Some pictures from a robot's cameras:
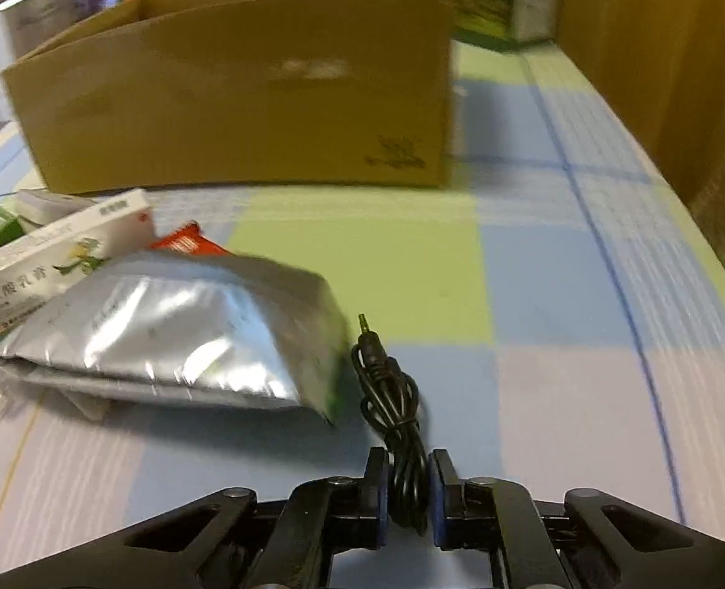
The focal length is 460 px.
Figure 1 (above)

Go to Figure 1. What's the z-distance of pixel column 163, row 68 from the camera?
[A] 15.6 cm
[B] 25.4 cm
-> [B]
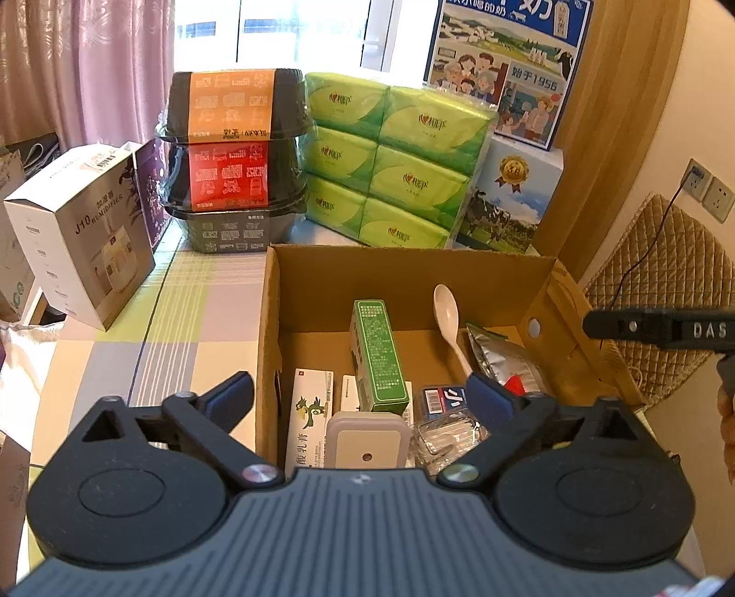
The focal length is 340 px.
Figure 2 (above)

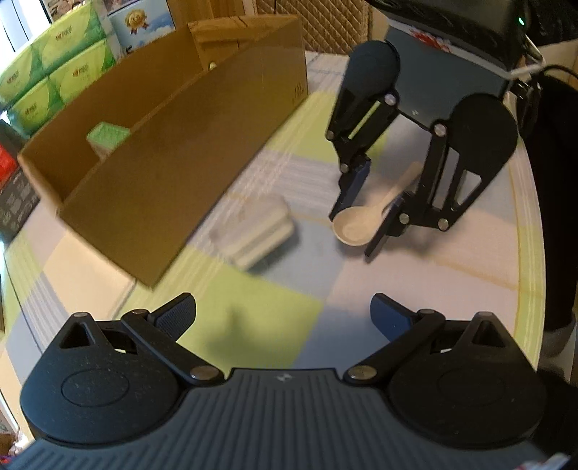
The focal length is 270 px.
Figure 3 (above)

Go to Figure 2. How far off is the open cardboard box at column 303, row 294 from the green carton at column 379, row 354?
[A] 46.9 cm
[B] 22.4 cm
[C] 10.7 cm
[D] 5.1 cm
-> [C]
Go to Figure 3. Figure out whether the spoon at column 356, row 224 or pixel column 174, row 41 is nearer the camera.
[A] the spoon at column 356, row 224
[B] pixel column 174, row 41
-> [A]
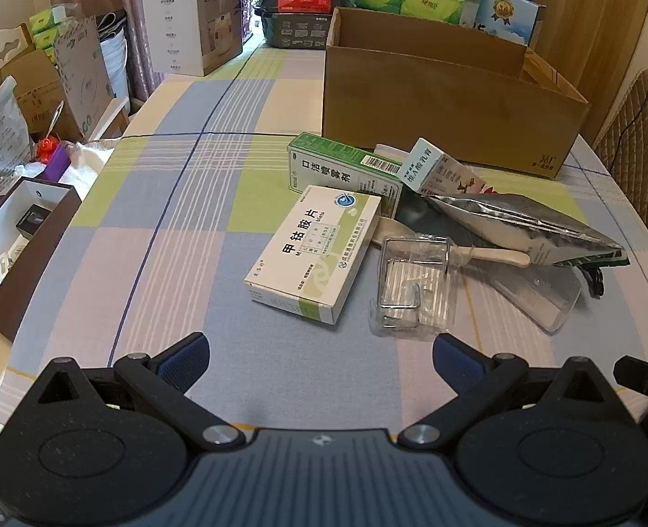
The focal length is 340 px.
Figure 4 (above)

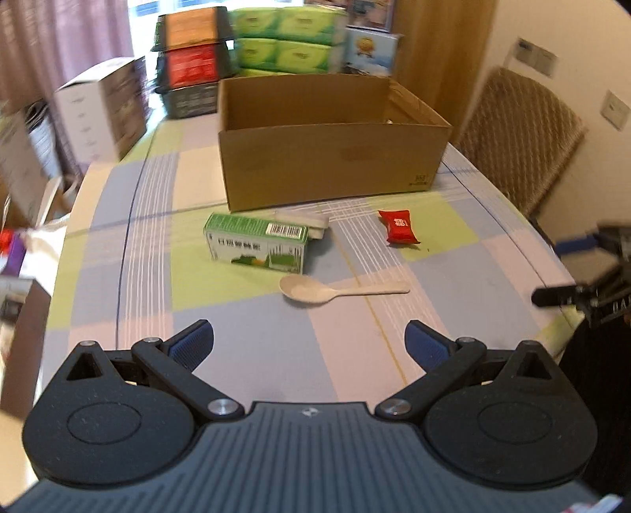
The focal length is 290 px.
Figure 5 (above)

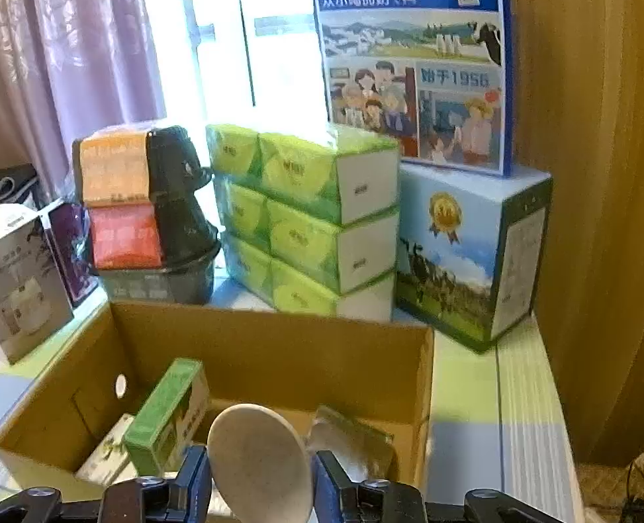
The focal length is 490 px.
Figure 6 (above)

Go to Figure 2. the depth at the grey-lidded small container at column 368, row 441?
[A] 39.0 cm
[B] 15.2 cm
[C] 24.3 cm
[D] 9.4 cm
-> [C]
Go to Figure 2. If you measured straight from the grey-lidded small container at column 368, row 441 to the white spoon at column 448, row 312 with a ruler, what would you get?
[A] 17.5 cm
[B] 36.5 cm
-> [A]
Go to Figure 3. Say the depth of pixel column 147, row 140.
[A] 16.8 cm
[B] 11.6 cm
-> [A]
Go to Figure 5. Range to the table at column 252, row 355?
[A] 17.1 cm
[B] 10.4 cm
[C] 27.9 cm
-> [C]
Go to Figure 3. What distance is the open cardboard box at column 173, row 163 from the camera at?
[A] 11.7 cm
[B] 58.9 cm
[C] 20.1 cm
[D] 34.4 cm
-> [C]
